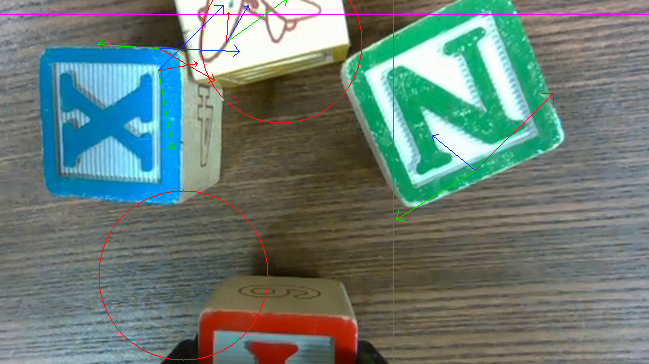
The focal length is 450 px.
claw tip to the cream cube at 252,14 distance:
3 inches.
